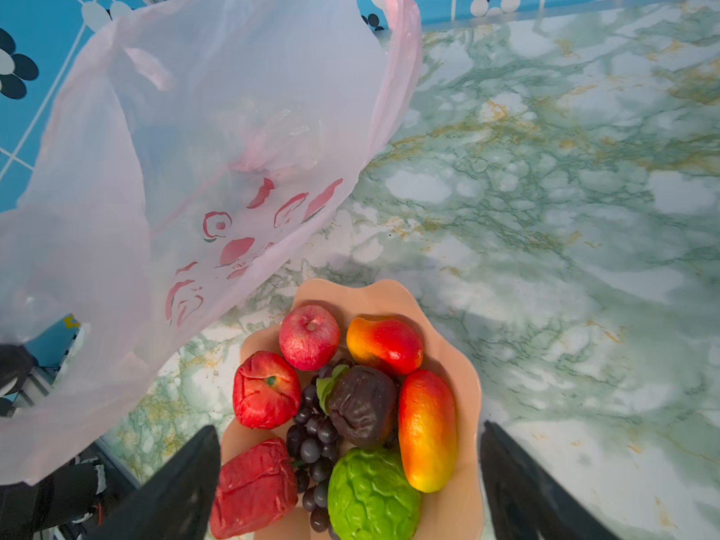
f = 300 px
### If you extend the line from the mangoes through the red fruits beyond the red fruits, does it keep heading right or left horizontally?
left

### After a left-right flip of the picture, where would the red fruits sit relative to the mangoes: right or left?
right

